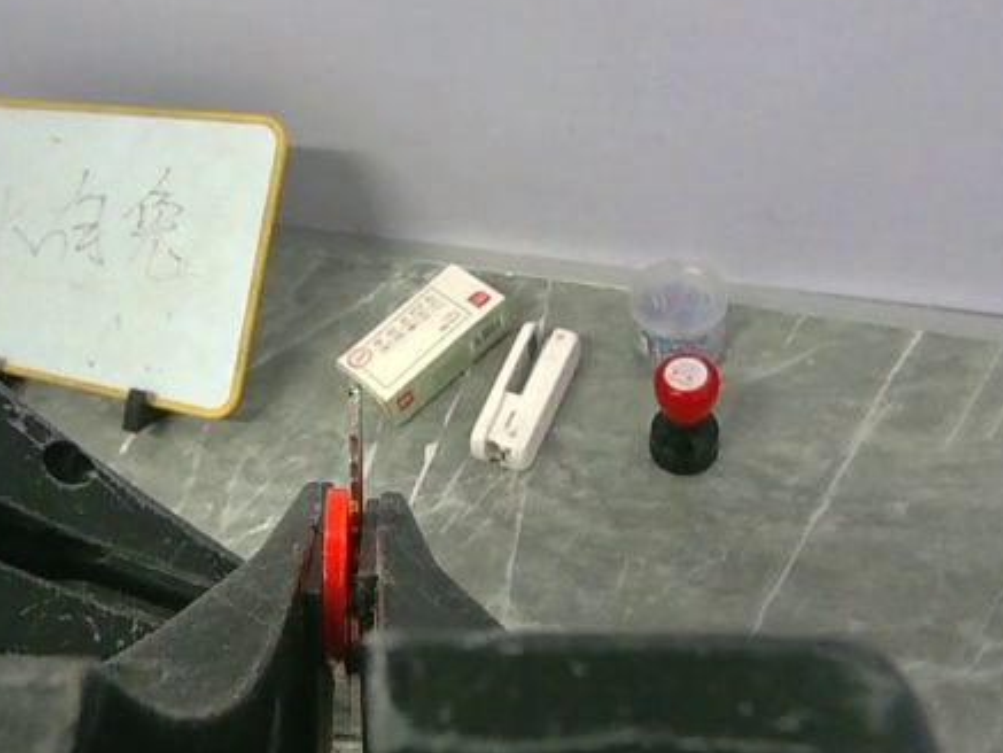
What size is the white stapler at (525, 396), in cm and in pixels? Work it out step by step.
Physical size ≈ 9.8 cm
Opposite edges: (495, 460), (557, 330)
Size in the image = √((557 − 495)² + (460 − 330)²) = 144 px
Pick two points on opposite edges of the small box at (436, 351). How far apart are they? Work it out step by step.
Physical size ≈ 6.0 cm
Opposite edges: (400, 308), (457, 375)
Size in the image = √((457 − 400)² + (375 − 308)²) = 88 px
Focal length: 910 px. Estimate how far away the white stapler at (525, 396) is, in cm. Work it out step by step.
Distance = focal length × physical size / size in the image = 910 × 9.8 / 144 = 61.9 cm
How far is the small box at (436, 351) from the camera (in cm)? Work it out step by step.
Distance = focal length × physical size / size in the image = 910 × 6.0 / 88 = 62.0 cm
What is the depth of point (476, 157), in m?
0.647
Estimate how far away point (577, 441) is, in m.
0.575
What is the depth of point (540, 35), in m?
0.547
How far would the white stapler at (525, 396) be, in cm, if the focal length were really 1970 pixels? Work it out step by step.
Distance = focal length × physical size / size in the image = 1970 × 9.8 / 144 = 134.1 cm
